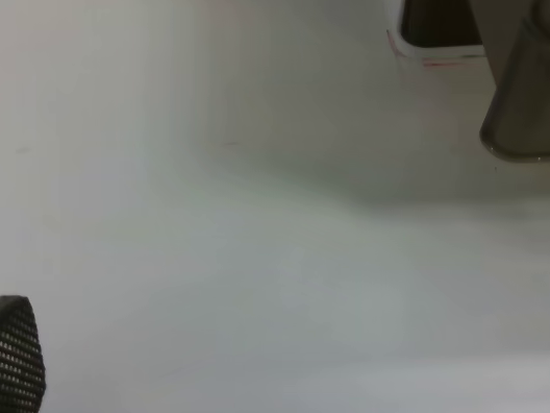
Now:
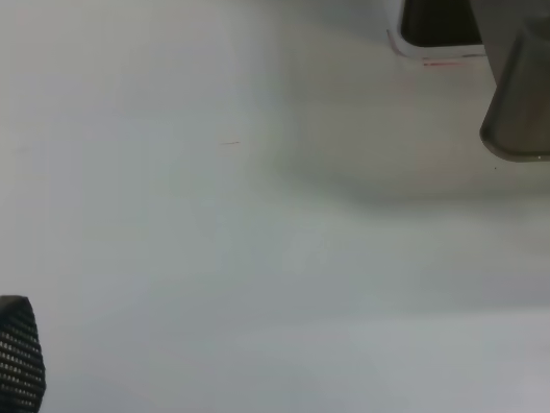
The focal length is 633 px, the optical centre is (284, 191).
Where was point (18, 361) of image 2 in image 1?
on the gripper
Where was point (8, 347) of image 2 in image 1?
on the gripper
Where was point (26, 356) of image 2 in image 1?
on the gripper
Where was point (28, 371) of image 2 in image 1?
on the gripper
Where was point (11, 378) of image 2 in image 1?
on the gripper
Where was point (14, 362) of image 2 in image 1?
on the gripper
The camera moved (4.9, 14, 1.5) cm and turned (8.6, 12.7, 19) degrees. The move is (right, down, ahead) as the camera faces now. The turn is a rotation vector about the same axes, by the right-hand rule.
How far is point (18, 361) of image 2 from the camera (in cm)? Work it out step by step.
Match in image 1: it moves with the camera, so can't triangulate
Depth by eye ≈ 11.1 cm
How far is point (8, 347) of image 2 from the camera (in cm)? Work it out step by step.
Match in image 1: it moves with the camera, so can't triangulate
Depth by eye ≈ 10.7 cm
